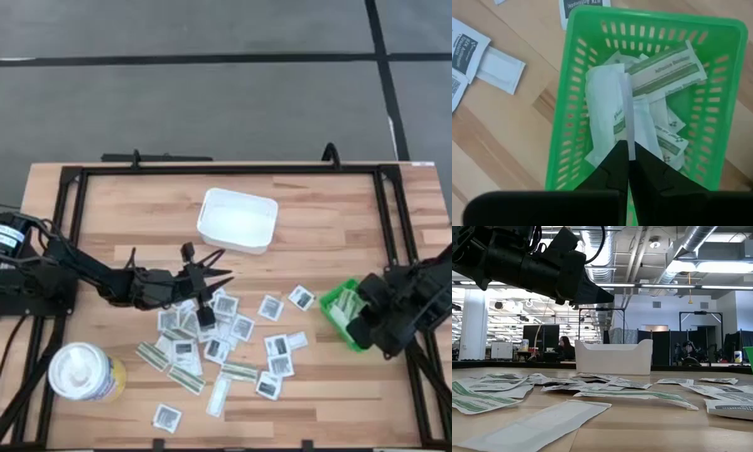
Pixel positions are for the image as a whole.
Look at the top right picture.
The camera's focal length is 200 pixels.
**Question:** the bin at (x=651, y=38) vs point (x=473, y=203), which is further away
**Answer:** the bin at (x=651, y=38)

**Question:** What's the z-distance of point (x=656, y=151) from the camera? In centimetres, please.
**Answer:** 16 cm

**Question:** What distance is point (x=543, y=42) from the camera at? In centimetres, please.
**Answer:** 20 cm

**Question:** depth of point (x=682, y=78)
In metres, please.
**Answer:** 0.15 m

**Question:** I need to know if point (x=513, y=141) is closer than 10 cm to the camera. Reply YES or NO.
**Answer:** NO

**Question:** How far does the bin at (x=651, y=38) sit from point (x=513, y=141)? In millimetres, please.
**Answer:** 164 mm

